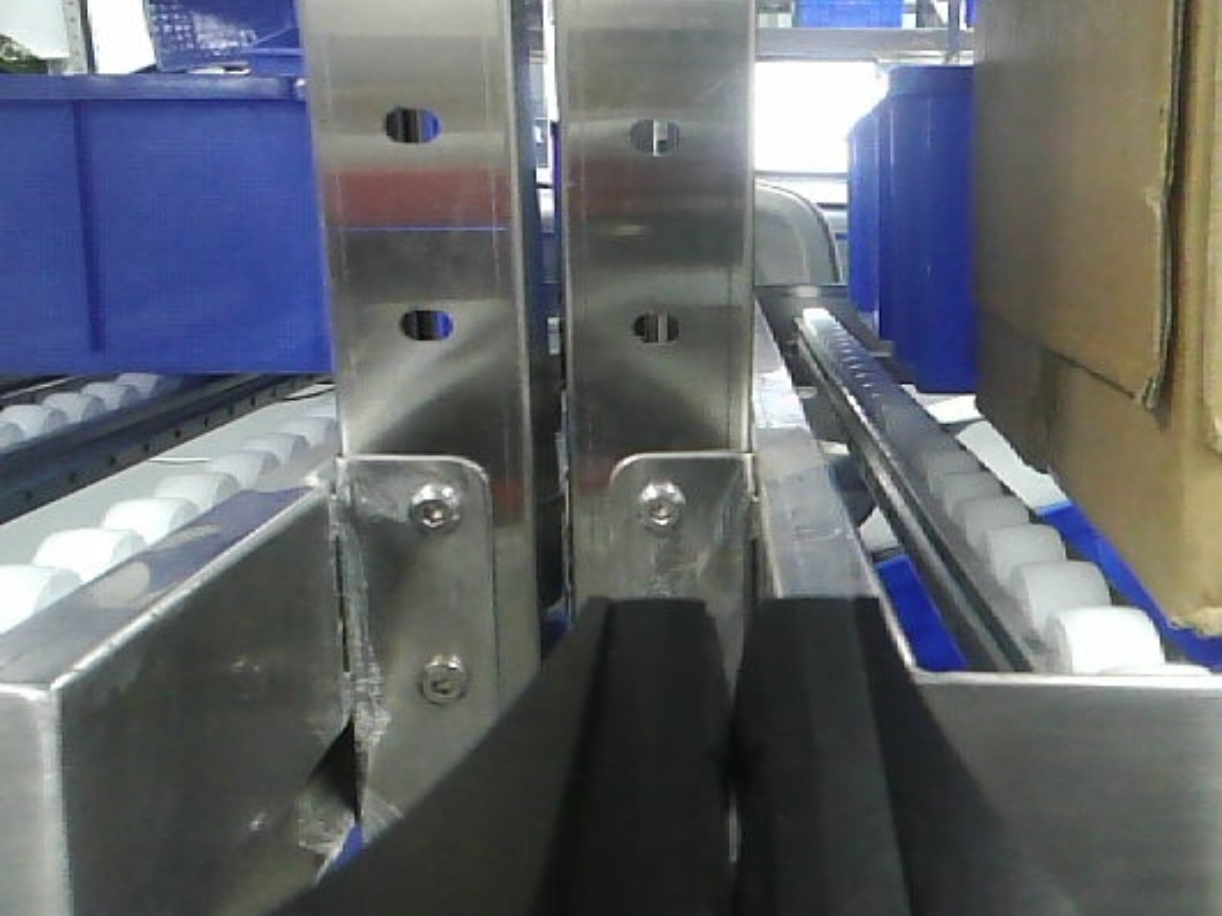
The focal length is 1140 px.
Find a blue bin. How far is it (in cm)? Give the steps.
Location: (162, 233)
Edge pixels: (165, 77), (165, 371)
Size in pixels = 371 - 77 = 294 px
Real size ≈ 16.7 cm
Depth = focal length × real size / size in pixels = 1140 × 16.7 / 294 = 64.8 cm
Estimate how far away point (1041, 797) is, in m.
0.18
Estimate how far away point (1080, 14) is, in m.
0.37
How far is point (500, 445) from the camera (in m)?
0.29
